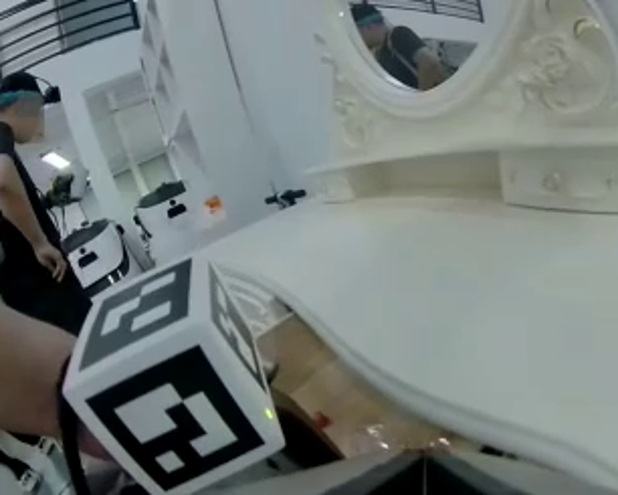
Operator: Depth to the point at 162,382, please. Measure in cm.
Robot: 10.7 centimeters
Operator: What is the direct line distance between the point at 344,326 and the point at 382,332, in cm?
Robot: 3.9 centimeters
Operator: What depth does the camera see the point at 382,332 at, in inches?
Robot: 8.7 inches
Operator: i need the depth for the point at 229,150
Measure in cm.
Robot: 140.2 centimeters
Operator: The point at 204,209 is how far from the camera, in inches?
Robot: 79.3 inches
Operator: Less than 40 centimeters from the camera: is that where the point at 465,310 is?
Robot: yes
